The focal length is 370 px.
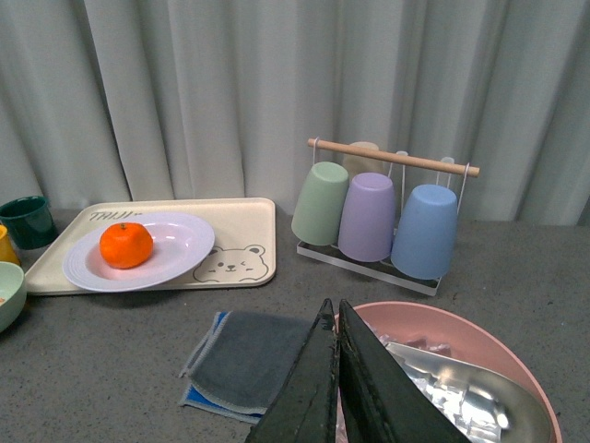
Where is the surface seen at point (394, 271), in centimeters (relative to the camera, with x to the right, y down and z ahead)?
(15.0, 6.9, 55.7)

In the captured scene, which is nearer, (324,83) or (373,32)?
(373,32)

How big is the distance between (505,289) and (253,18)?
22.42 inches

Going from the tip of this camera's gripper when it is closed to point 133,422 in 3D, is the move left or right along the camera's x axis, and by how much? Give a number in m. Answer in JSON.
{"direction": "left", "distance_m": 0.171}

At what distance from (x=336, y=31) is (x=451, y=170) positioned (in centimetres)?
29.8

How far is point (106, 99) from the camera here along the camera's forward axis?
0.65 m

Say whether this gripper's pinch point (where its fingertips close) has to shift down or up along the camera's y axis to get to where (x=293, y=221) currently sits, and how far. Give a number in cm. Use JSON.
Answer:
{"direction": "up", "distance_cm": 2.9}

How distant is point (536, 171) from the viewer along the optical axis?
71.1 cm

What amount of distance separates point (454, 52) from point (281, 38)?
0.921 feet

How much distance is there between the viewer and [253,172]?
0.73 metres

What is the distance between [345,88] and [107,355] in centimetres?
54.8

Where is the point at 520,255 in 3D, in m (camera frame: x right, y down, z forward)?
(0.381, 0.049, 0.618)

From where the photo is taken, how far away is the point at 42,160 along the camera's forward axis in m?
0.72

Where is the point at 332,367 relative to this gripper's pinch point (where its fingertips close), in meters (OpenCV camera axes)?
(0.000, 0.006, -0.026)

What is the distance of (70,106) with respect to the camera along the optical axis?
2.075ft

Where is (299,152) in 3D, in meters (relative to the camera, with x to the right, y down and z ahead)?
(0.007, -0.133, 0.666)

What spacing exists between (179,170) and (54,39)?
28.1cm

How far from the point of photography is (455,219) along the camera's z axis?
449 mm

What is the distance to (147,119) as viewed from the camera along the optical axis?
645mm

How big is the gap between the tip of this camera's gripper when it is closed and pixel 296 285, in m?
0.45

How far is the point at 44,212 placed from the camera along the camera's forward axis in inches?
25.11

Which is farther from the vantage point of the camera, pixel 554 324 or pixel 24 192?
pixel 24 192

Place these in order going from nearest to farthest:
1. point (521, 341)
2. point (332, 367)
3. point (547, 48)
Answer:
point (332, 367) → point (521, 341) → point (547, 48)

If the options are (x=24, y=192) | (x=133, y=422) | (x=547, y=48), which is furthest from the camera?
(x=24, y=192)

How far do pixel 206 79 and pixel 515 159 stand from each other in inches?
22.39

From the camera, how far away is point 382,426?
0.06 m

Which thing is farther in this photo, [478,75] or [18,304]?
[478,75]
